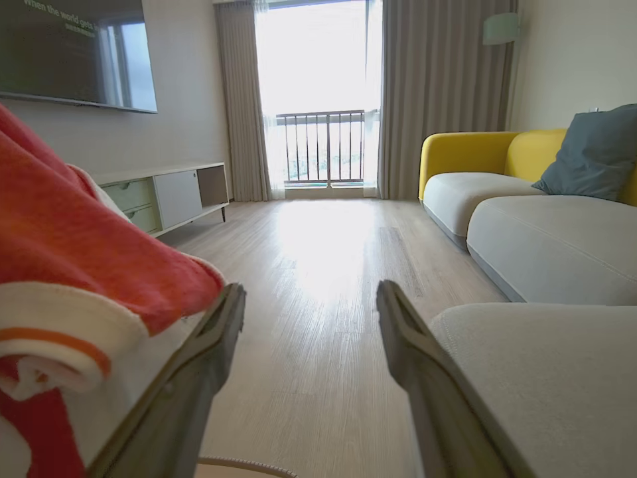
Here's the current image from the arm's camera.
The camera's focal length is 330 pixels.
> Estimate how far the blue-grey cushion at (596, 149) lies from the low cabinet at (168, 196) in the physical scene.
2.01 meters
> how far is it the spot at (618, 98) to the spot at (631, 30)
0.32 meters
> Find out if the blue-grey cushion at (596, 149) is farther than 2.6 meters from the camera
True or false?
false
